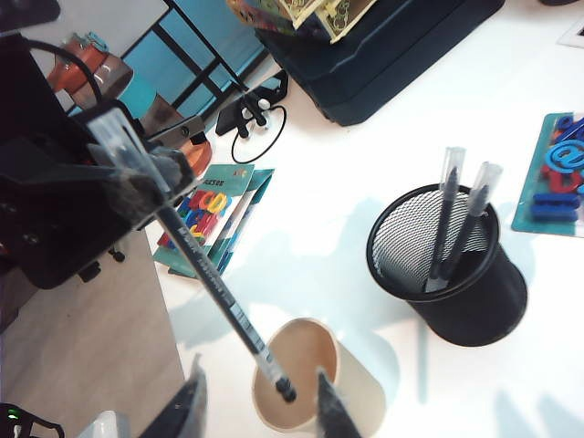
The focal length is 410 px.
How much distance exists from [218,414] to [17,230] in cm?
32.5

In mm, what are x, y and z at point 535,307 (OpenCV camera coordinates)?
(177, 67, 310)

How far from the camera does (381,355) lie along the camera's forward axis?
0.360 meters

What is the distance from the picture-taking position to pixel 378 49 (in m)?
0.499

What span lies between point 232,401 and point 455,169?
0.321 meters

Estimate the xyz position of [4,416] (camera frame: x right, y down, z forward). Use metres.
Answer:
(-0.316, 0.214, 0.443)

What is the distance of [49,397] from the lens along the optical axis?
209.6 cm

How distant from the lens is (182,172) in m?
0.150

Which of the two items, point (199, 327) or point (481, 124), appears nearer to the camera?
point (481, 124)

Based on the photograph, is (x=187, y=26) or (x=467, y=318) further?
(x=187, y=26)

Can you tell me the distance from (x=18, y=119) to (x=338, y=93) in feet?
1.270

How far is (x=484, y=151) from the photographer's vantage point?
0.414 meters

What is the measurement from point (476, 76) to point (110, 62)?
20.85 inches

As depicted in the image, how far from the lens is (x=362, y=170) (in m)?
0.506

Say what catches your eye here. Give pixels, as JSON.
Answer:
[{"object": "black mesh pen container", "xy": [456, 275]}, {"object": "paper cup", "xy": [314, 382]}]

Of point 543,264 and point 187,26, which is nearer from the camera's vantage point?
point 543,264

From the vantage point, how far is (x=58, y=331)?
2443 mm

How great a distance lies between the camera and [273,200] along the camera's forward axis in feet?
1.906
